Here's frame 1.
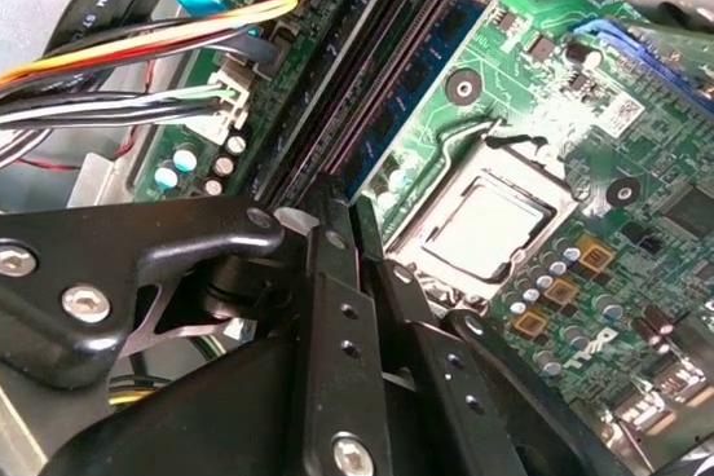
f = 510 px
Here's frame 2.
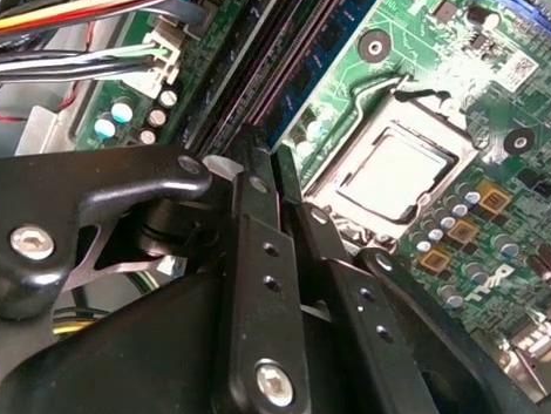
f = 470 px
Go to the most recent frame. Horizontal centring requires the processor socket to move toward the left.
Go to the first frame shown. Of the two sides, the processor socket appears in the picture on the right.
